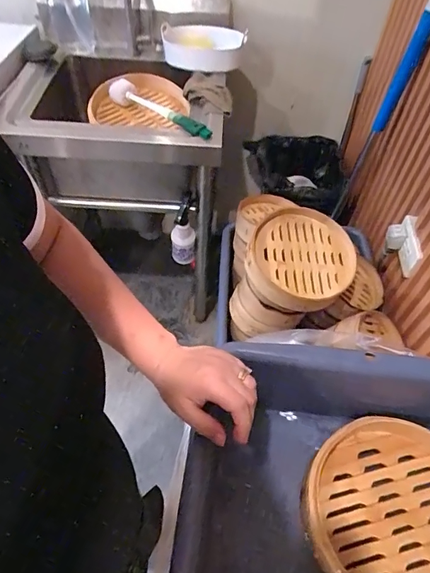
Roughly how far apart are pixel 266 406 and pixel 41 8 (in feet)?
3.634

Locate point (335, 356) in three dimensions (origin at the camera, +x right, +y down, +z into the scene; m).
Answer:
(0.135, 0.079, 0.453)

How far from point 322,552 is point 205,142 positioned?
72.5cm

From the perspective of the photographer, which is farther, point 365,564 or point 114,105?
point 114,105

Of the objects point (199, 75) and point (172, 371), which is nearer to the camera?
point (172, 371)

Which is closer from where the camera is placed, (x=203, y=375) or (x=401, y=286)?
(x=203, y=375)

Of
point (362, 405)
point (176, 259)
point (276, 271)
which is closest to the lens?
point (362, 405)

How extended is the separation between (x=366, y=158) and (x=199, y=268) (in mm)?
544

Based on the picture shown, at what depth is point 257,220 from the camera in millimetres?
937

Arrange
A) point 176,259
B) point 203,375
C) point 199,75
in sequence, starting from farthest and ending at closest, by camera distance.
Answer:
point 176,259
point 199,75
point 203,375

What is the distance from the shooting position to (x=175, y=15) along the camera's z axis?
106.9 cm

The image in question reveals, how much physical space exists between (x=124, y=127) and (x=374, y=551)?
0.897 m

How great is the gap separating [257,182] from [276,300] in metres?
0.678

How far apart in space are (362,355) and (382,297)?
0.482 m

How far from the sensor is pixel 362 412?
0.515m

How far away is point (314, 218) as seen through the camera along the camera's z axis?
0.814m

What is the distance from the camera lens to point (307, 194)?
3.904 ft

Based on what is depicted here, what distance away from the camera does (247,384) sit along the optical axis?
0.400 metres

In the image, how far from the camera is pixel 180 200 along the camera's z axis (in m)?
1.033

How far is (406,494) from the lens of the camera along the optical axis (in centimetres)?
47.7

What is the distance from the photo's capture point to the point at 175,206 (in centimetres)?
105.1

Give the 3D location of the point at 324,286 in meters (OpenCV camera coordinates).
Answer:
(0.205, 0.001, 0.759)

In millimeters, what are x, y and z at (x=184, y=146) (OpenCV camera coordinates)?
(-65, -297, 859)
